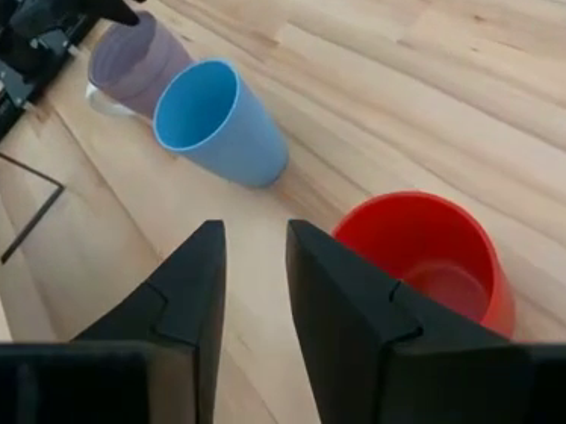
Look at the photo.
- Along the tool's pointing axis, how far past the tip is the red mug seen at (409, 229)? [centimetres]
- About 15.5 cm, forward only.
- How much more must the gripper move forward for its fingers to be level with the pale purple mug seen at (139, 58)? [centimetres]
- Estimated 34.7 cm.
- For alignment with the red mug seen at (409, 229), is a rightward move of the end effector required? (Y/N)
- Y
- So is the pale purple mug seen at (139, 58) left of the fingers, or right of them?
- Left, I think.
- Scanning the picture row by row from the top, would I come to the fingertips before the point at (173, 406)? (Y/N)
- Y.
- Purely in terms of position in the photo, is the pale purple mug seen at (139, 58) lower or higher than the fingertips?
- In the photo, the pale purple mug seen at (139, 58) appears higher than the fingertips.
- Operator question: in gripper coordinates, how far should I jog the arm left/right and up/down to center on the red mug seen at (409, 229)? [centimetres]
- The gripper should go 10.1 cm right and 8.4 cm down.
